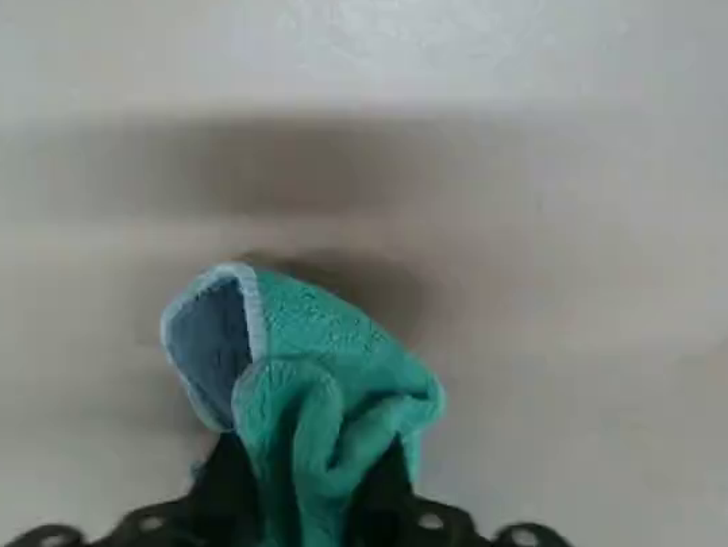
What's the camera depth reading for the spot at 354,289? 181 millimetres
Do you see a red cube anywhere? No
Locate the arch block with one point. Not in view
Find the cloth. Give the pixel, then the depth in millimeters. 312,368, 128 millimetres
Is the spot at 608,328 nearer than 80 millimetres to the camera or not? No
